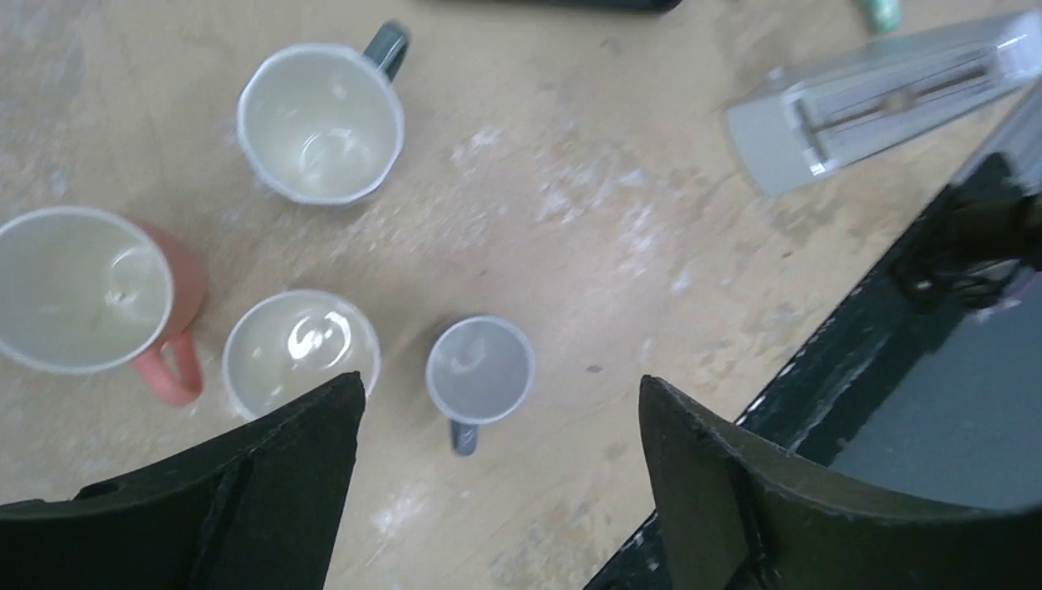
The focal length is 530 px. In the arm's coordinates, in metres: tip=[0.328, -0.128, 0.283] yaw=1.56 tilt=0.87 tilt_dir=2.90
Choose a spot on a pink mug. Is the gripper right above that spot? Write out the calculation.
Pink mug: pixel (102, 279)
Where the gripper would land: (420, 327)
Gap right in the picture ≈ -0.206 m
Gap up in the picture ≈ 0.033 m
Picture right, in the arm's axes = (cos(yaw), sin(yaw)) = (cos(1.56), sin(1.56)) = (0.011, 1.000)
Picture up, in the arm's axes = (-sin(yaw), cos(yaw)) = (-1.000, 0.011)
Move = gap right · picture right + gap up · picture up = -0.206 · (0.011, 1.000) + 0.033 · (-1.000, 0.011) = (-0.035, -0.206) m
New position = tip + move = (0.328, -0.128) + (-0.035, -0.206) = (0.293, -0.334) m
Distance to move = √((-0.035)² + (-0.206)²) = 0.209 m
Lined up (within 0.02 m)? 0.209 ≥ 0.02, so no
